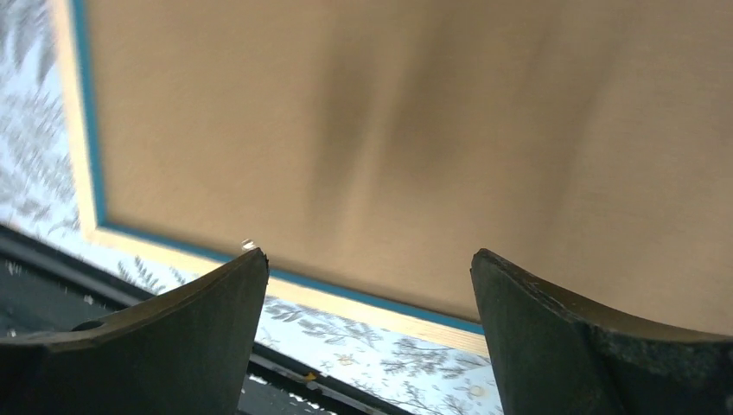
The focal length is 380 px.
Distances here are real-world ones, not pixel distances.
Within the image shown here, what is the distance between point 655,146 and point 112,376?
0.767ft

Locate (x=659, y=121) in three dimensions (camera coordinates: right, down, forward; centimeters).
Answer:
(14.3, -4.5, 18.3)

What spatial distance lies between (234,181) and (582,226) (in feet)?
0.70

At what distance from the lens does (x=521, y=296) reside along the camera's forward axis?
99 millimetres

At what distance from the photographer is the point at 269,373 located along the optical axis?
0.30 meters

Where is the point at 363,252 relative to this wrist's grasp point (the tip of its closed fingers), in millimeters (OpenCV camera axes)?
(-4, 8, 95)

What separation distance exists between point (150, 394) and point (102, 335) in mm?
16

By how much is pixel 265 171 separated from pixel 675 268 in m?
0.25

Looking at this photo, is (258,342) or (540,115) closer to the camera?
(540,115)

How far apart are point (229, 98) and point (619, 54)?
0.21m

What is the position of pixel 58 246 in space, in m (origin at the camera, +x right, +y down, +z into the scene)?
(-0.258, 0.029, 0.306)

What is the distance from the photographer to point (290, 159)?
0.768 feet

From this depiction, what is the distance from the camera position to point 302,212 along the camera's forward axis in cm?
24.5

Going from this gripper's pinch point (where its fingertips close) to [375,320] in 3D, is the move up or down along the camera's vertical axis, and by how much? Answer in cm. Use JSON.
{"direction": "down", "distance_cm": 5.6}

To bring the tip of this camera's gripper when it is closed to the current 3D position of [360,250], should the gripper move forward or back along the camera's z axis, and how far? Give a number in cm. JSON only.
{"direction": "forward", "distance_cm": 9.5}

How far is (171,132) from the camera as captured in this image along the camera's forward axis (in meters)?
0.25

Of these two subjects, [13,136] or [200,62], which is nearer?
[200,62]

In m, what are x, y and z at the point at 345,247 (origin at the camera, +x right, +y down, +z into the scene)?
(-0.016, 0.024, 0.246)

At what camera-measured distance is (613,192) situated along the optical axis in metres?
0.20

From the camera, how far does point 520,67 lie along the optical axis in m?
0.19

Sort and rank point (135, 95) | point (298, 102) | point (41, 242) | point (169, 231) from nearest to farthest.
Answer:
point (298, 102) → point (135, 95) → point (169, 231) → point (41, 242)

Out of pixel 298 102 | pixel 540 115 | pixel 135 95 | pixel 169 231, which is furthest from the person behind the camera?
pixel 169 231

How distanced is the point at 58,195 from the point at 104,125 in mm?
81

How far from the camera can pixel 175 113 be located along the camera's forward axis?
0.24 metres

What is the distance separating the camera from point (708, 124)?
18.0cm

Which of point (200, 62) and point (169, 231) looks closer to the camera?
point (200, 62)

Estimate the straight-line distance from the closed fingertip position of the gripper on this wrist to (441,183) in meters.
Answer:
0.09
